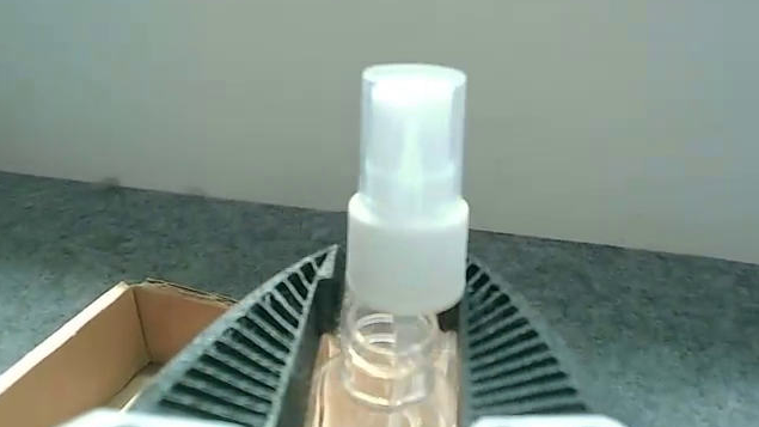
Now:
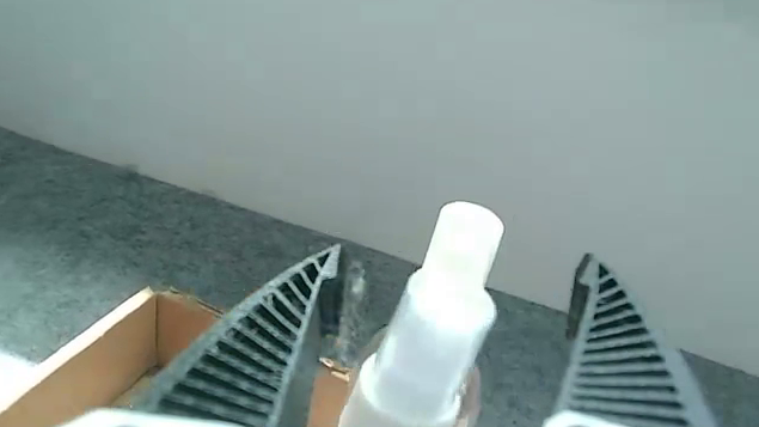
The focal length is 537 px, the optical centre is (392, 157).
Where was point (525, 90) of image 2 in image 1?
[492, 13]
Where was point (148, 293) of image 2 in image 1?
[123, 287]
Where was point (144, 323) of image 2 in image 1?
[125, 319]
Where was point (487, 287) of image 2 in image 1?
[496, 233]
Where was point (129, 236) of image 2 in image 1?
[114, 245]
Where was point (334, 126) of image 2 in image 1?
[304, 94]
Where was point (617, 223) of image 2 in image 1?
[618, 136]
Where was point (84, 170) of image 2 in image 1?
[63, 192]
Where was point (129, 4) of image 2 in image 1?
[71, 10]
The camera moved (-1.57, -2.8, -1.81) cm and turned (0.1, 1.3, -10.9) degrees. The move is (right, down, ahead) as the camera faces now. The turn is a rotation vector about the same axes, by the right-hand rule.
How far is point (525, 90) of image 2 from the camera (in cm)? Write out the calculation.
Match in image 1: (492, 13)
Lens distortion: small
Corrected for the turn = (492, 13) rotated by (-0.1, -1.3, 10.9) degrees = (505, 35)
Shift in y = 35 - 90 = -55 px
Pixels from centre = 35 - 157 = -122 px
Depth = (focal length × move down - pixels from centre × move ahead) / shift = (537 × (-2.8) - (-122) × (-1.81)) / (-55) = (-1503.6 - 220.82) / (-55) = -1724.42 / (-55) = 31.4 cm
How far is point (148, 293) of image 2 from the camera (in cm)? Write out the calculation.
Match in image 1: (123, 287)
Lens distortion: small
Corrected for the turn = (123, 287) rotated by (-0.1, -1.3, 10.9) degrees = (87, 235)
Shift in x = 87 - 148 = -61 px
Pixels from centre = 87 - 392 = -305 px
Depth = (focal length × move right - pixels from centre × move ahead) / shift = (537 × (-1.57) - (-305) × (-1.81)) / (-61) = (-843.09 - 552.05) / (-61) = -1395.14 / (-61) = 22.9 cm
